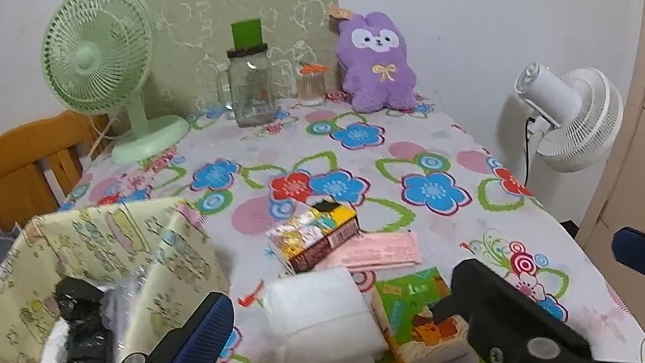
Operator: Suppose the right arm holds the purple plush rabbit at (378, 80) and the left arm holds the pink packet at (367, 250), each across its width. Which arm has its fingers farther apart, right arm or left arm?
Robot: Right arm.
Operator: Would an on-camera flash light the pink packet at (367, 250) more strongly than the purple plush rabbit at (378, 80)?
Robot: Yes.
